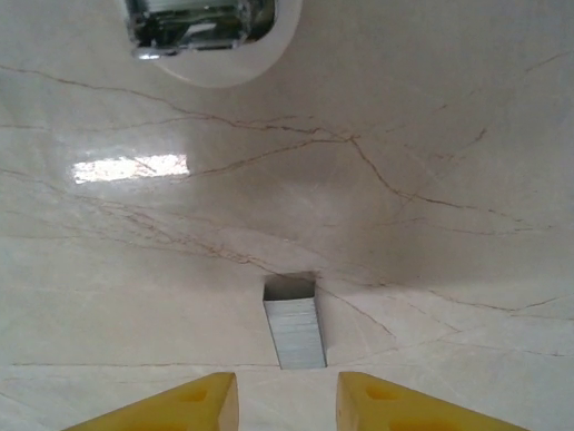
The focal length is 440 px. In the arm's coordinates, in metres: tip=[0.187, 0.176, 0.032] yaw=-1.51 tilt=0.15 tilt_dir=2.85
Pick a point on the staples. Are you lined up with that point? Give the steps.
Staples: at (295, 323)
Spot straight below the gripper: (289, 320)
Gap right in the picture ≈ 0.002 m
Gap up in the picture ≈ -0.001 m
Picture right, in the arm's axes = (cos(yaw), sin(yaw)) = (cos(-1.51), sin(-1.51)) = (0.061, -0.998)
Picture up, in the arm's axes = (-sin(yaw), cos(yaw)) = (0.998, 0.061)
Move = gap right * picture right + gap up * picture up = 0.002 * (0.061, -0.998) + (-0.001) * (0.998, 0.061) = (-0.001, -0.002) m
New position = tip + move = (0.187, 0.176) + (-0.001, -0.002) = (0.186, 0.174) m
Length of the move = sqrt((-0.001)^2 + (-0.002)^2) = 0.002 m
Lined up (within 0.02 m)? 0.002 < 0.02, so yes
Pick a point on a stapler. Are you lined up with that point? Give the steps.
Stapler: at (196, 8)
Spot straight below the gripper: (289, 320)
Gap right in the picture ≈ -0.011 m
Gap up in the picture ≈ 0.074 m
Picture right, in the arm's axes = (cos(yaw), sin(yaw)) = (cos(-1.51), sin(-1.51)) = (0.061, -0.998)
Picture up, in the arm's axes = (-sin(yaw), cos(yaw)) = (0.998, 0.061)
Move = gap right * picture right + gap up * picture up = -0.011 * (0.061, -0.998) + 0.074 * (0.998, 0.061) = (0.073, 0.015) m
New position = tip + move = (0.187, 0.176) + (0.073, 0.015) = (0.260, 0.191) m
Length of the move = sqrt(0.073^2 + 0.015^2) = 0.075 m
Lined up (within 0.02 m)? 0.075 >= 0.02, so no
